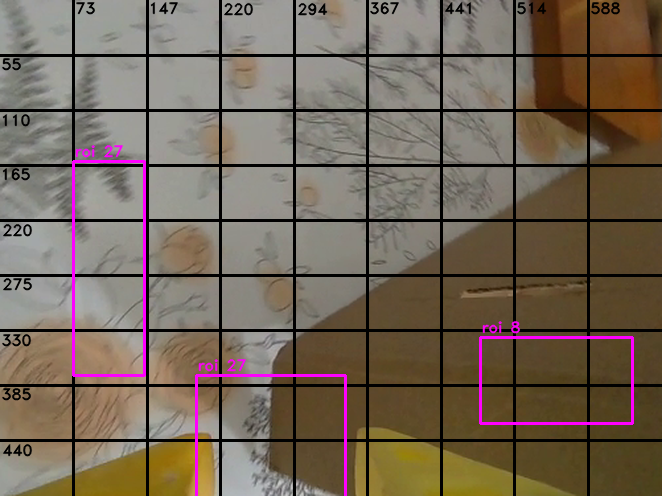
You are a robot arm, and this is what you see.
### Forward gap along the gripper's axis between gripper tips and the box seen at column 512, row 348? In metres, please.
For the fingertips to be even with the box seen at column 512, row 348, the arm must advance 0.027 metres.

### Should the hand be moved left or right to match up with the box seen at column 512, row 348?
Measured against the claw, the box seen at column 512, row 348 lies right.

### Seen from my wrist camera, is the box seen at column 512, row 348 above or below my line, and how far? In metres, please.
In the wrist camera image, the vertical offset of the box seen at column 512, row 348 from the gripper's pointing line is 0.005 metres up.

